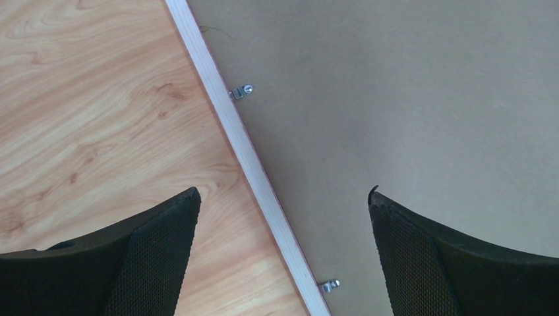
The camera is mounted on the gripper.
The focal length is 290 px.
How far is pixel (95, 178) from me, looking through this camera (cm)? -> 24.1 centimetres
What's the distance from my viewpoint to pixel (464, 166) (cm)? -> 22.7 centimetres
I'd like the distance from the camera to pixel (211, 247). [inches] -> 9.7 inches
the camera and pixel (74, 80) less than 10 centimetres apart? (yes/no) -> no
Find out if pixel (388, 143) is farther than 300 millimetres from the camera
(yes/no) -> no
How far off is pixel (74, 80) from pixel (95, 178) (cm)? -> 8.2 centimetres
